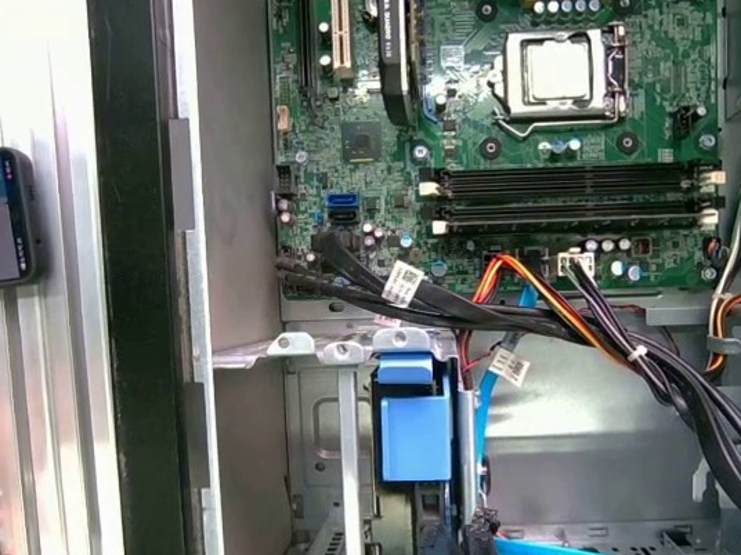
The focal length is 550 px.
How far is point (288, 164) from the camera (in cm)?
29.8
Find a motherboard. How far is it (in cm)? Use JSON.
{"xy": [458, 129], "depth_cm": 29.9}
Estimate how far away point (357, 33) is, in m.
0.296
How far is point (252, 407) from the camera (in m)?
0.262
